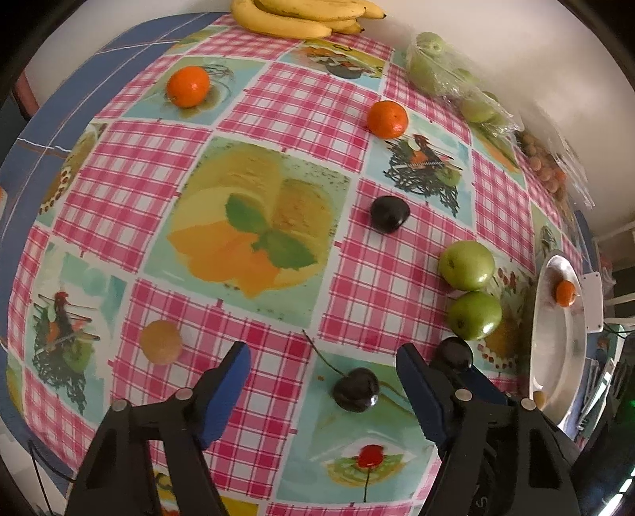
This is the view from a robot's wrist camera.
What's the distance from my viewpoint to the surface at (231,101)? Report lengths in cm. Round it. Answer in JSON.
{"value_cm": 16}
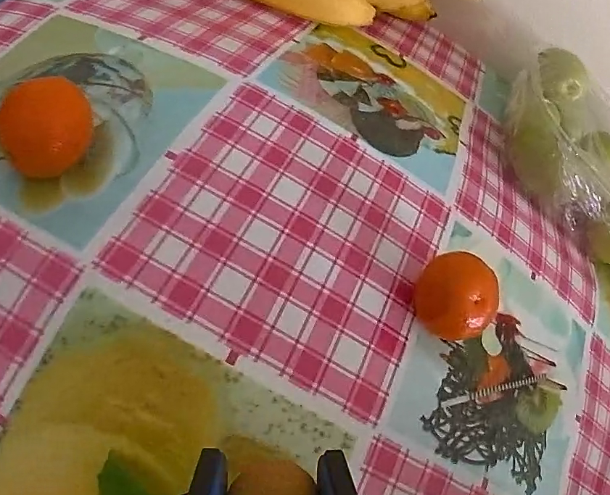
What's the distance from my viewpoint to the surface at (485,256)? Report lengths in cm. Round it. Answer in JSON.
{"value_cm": 22}
